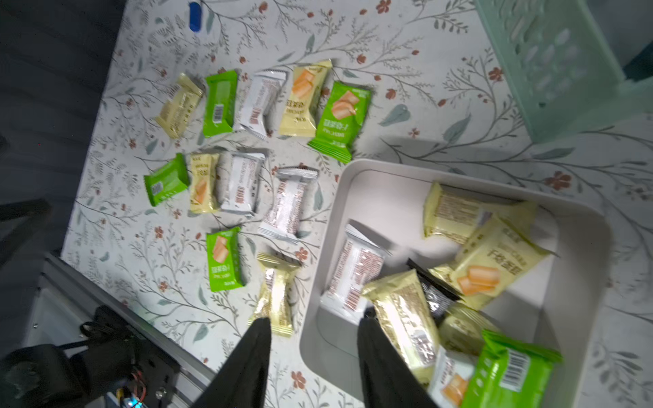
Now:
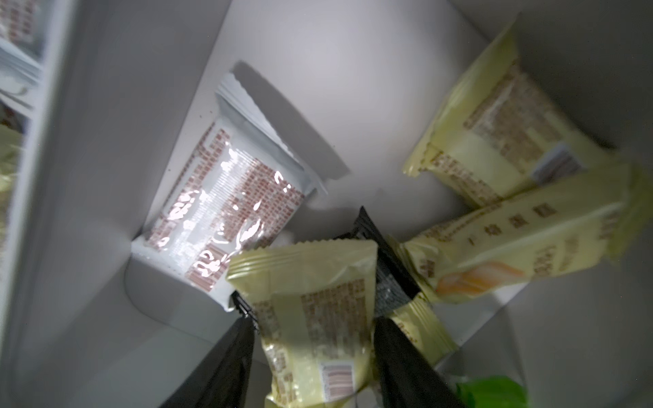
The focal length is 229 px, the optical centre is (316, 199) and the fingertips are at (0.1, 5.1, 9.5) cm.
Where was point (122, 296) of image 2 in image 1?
[316, 329]
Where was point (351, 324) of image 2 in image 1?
[415, 306]
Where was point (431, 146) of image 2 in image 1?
[426, 226]
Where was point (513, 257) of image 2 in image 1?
[481, 261]
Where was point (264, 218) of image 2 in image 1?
[370, 271]
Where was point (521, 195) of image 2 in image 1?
[473, 234]
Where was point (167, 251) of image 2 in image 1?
[336, 294]
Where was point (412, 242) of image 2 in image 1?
[436, 267]
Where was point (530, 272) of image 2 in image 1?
[501, 268]
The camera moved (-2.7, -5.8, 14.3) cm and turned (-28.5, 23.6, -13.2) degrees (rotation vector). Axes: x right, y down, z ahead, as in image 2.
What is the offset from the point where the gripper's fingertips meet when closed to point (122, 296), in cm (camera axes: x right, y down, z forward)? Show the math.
Match in image 1: (316, 329)
Lens distortion: small, but non-square pixels can throw off triangulation
Estimated depth: about 11.3 cm
Right of the camera: about -9.6 cm
Down from the camera: about 4.5 cm
Offset = (right, down, depth) - fingertips = (-9.6, 4.5, 11.3) - (0.1, 5.1, 9.5) = (-9.7, -0.6, 1.8) cm
Is that point where the fingertips would close? no
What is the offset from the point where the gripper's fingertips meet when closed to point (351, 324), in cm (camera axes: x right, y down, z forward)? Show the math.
Match in image 1: (415, 306)
Lens distortion: small
With the camera's turn undone = (415, 306) rotated by (28.5, -23.6, 13.2) degrees = (300, 188)
Shift in y = 188 - 324 = -136 px
Pixels from centre = 188 - 199 = -11 px
Depth = (focal length * move down - pixels from centre * move ahead) / shift = (229 * (-5.8) - (-11) * 14.3) / (-136) = (-1328.2 - (-157.3)) / (-136) = -1170.9 / (-136) = 8.6 cm
Right of the camera: about 1.3 cm
Down from the camera: about 4.4 cm
Offset = (right, down, depth) - fingertips = (1.3, 4.4, 8.6) - (0.1, 5.1, 9.5) = (1.2, -0.7, -0.9) cm
Is that point where the fingertips would close? maybe
